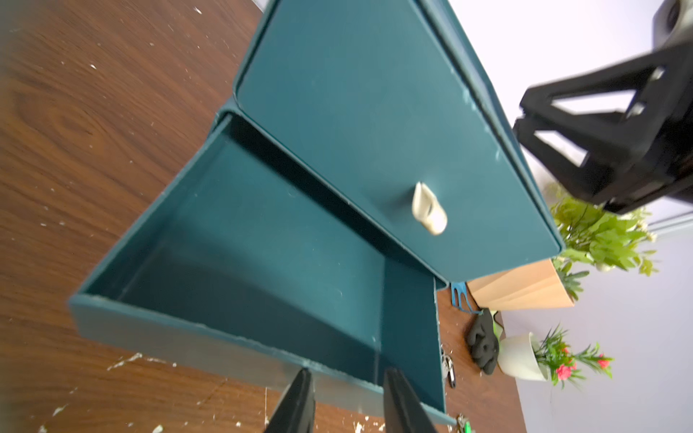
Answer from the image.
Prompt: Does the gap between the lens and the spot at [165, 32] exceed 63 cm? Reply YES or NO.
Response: NO.

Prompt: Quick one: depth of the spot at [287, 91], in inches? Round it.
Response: 4 in.

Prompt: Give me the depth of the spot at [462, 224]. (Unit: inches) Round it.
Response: 6 in.

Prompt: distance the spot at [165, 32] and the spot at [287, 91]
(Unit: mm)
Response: 296 mm.

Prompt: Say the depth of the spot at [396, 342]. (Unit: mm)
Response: 196 mm.

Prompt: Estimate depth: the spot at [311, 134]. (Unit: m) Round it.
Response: 0.11 m.

